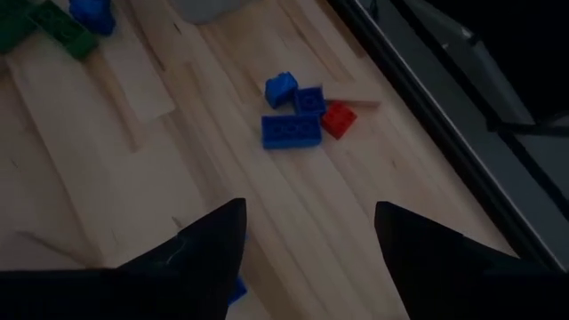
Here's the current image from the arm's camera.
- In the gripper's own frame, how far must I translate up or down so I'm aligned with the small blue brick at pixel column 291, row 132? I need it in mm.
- Go 25 mm down.
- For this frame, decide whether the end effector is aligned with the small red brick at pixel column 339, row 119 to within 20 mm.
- no
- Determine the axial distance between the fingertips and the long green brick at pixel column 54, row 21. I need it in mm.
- Roughly 253 mm ahead of the tips.
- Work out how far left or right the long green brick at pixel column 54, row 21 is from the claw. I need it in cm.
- Close to 26.7 cm left.
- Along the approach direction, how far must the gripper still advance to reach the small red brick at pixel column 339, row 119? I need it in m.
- 0.231 m more.
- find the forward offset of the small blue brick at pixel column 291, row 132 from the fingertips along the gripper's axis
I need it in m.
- I'd say 0.212 m.
